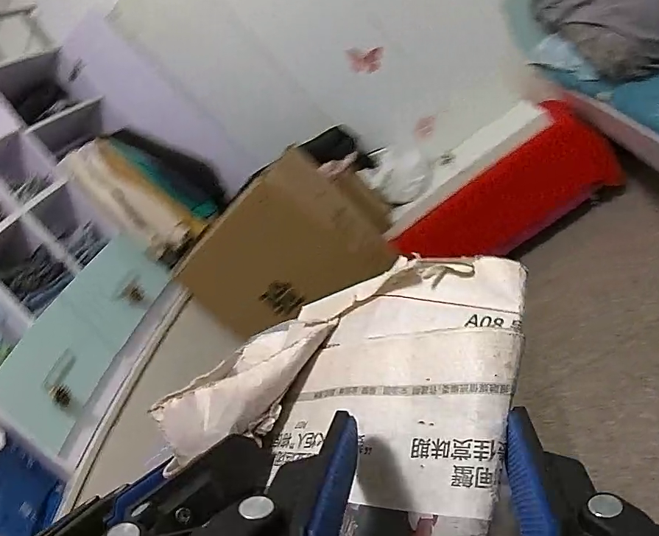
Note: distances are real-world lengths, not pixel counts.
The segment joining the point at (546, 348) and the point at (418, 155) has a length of 0.90 meters.
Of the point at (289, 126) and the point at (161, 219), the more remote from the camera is the point at (289, 126).
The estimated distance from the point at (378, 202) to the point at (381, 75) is 0.50 meters.
